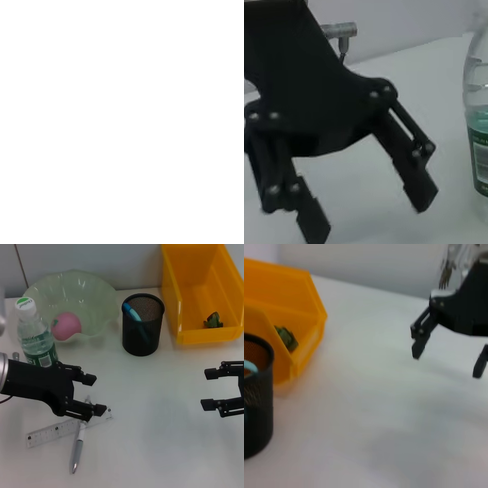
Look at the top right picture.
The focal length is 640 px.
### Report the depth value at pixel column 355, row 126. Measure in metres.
0.357

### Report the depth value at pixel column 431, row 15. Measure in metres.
0.926

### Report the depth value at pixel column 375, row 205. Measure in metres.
0.538

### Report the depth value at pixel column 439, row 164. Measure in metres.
0.585

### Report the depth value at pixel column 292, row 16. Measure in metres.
0.370

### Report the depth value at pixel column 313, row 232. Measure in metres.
0.347

